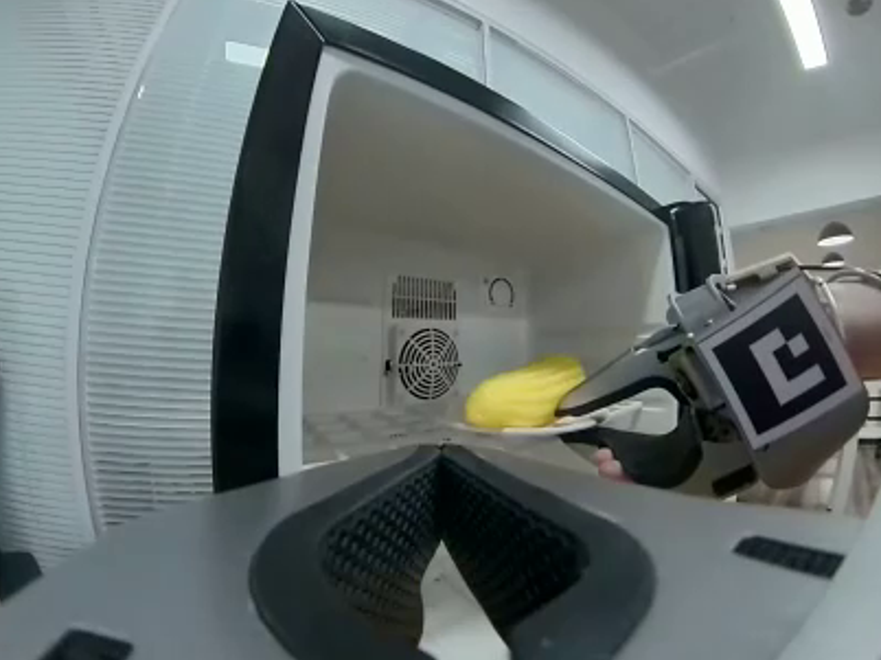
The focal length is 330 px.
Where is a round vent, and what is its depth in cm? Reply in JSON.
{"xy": [428, 362], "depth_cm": 35.5}
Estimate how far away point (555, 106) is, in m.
1.338
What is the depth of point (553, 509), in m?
0.065
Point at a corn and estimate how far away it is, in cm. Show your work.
Position in the image: (520, 397)
Endpoints: (516, 370), (535, 426)
Apparent span = √((535 - 516)² + (426 - 370)²) = 59 px
Actual span ≈ 4.0 cm
Depth = focal length · actual span / apparent span = 330 · 4.0 / 59 = 22.4 cm
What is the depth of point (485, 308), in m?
0.422
